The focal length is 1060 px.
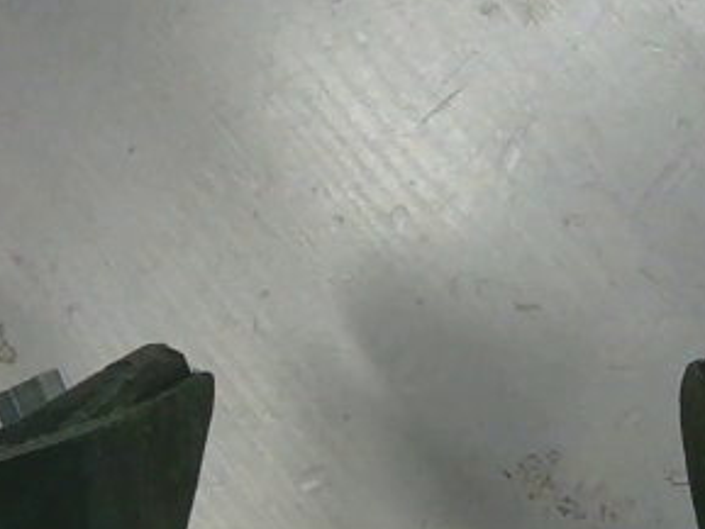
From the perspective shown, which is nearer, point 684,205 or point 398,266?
point 684,205

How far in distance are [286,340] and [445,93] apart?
52mm

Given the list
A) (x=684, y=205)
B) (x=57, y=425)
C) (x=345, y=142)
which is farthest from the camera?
(x=345, y=142)

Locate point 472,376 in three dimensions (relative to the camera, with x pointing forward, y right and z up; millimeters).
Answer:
(178, 21, -19)

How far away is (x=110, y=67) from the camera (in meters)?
0.195

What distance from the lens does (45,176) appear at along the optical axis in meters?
0.204

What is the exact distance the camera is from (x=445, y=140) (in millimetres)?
173

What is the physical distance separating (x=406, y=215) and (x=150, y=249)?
1.98 inches

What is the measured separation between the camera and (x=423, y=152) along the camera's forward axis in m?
0.175

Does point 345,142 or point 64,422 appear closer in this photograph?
point 64,422

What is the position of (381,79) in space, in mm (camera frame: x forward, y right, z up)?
(175, 5, 31)

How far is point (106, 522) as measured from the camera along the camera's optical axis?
0.374ft

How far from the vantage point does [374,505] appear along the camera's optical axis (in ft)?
0.621

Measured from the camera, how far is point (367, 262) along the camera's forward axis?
0.182 meters

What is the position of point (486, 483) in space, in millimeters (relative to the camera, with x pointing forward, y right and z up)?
(180, 23, -37)

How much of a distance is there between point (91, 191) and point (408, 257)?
0.206 ft

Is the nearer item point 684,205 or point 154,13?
point 684,205

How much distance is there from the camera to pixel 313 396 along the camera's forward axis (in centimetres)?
19.0

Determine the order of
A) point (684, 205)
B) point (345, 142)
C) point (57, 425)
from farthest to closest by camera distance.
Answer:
point (345, 142)
point (684, 205)
point (57, 425)

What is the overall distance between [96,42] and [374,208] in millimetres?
60

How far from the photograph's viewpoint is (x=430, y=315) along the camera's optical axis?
7.04 inches

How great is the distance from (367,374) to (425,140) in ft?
0.138

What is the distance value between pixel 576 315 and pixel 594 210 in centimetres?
1.7
